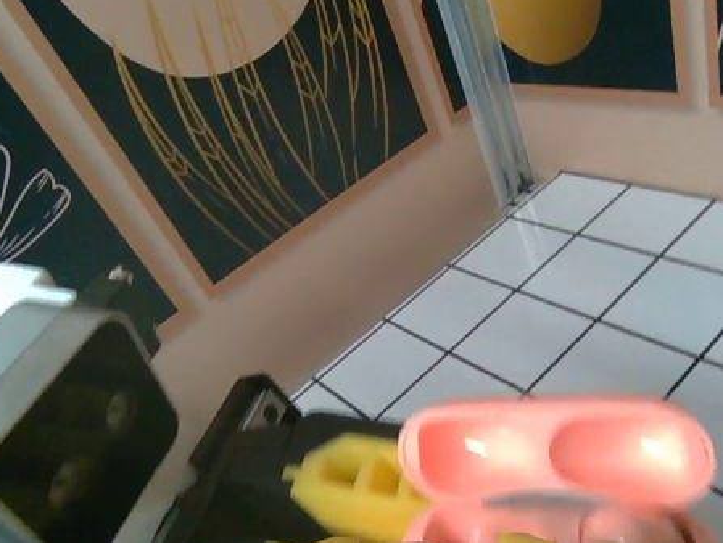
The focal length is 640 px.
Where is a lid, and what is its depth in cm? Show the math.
Position in the image: (569, 450)
Endpoints: (400, 452), (714, 452)
Apparent size = 714 - 400 = 314 px
Physical size: about 6.0 cm
Depth = focal length * physical size / apparent size = 640 * 6.0 / 314 = 12.2 cm
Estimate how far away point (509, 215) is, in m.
0.759
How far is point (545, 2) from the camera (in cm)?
64.7
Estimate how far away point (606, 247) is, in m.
0.652
